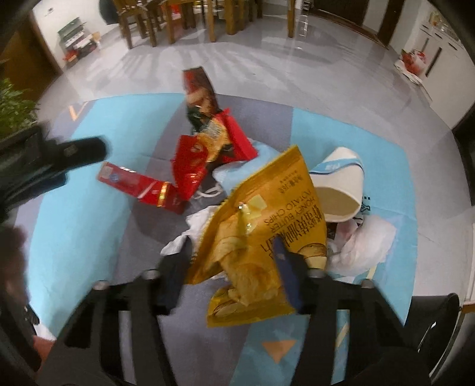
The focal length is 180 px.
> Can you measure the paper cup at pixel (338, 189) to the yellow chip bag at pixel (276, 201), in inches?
2.4 inches
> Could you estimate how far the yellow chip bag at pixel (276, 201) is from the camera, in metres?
0.116 metres
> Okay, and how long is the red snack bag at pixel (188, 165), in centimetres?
6.5 centimetres
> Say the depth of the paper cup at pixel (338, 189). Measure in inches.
5.3 inches
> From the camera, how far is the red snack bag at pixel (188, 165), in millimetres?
171 millimetres
